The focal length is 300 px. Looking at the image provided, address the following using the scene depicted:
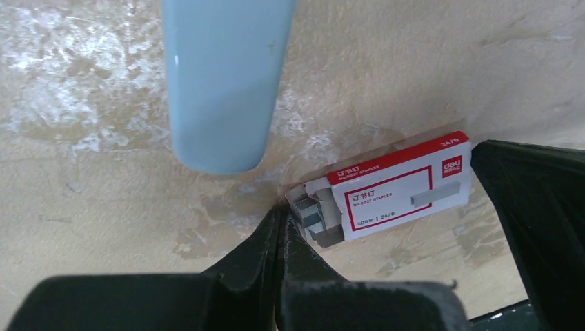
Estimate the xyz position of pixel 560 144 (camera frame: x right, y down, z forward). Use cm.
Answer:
(14.6, -1.3, 16.2)

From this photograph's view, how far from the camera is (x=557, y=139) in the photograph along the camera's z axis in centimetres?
16.0

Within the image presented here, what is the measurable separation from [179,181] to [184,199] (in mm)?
10

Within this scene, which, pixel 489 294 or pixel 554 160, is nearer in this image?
pixel 554 160

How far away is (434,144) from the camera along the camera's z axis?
140mm

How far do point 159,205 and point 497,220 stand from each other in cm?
19.9

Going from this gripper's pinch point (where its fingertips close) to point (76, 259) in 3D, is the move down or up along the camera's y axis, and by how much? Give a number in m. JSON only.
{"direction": "down", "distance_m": 0.020}

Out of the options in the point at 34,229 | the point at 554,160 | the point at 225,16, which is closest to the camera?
the point at 225,16

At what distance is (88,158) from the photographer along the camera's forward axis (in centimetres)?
11.8

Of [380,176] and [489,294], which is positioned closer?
[380,176]

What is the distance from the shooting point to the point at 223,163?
8.7cm

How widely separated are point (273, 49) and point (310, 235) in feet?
0.344

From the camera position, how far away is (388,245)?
18.0 centimetres

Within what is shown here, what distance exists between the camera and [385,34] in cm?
11.4

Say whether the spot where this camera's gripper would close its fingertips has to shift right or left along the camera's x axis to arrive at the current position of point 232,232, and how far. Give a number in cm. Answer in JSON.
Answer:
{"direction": "left", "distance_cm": 2.5}

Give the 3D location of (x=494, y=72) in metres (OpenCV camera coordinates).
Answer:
(0.088, -0.043, 0.131)

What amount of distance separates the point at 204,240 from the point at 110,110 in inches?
2.95

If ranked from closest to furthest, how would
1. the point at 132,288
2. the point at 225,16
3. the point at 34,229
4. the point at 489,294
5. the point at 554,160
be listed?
the point at 132,288, the point at 225,16, the point at 554,160, the point at 34,229, the point at 489,294

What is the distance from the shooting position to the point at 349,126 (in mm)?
132

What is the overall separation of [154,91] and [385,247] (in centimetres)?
15.0

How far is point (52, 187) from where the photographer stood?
121mm

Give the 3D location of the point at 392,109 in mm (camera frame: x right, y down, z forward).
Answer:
(42, -26, 131)

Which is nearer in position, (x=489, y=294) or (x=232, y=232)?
(x=232, y=232)

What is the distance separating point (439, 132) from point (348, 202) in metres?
0.056

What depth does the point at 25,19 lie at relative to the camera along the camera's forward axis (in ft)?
0.299

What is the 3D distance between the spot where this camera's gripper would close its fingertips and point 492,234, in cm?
14.6

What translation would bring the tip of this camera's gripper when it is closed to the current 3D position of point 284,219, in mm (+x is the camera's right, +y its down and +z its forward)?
(3, -2, -21)
